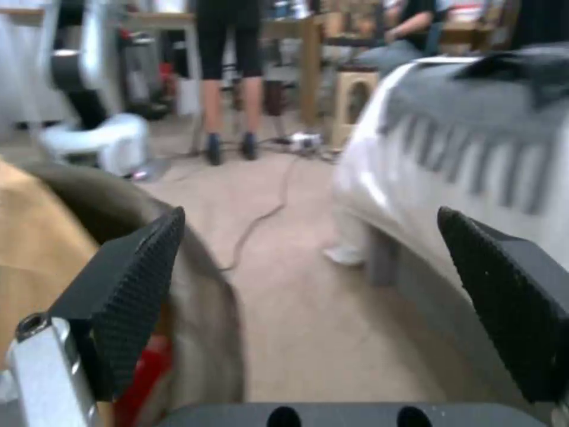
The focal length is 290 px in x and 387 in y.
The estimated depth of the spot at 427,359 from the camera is 752 millimeters.
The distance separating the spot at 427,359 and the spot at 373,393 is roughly 182 millimeters.
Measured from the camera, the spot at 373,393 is 678 millimeters away.
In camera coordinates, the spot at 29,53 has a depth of 2175 millimeters.
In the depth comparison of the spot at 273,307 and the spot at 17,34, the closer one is the spot at 273,307.
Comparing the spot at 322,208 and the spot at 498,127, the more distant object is the spot at 322,208.
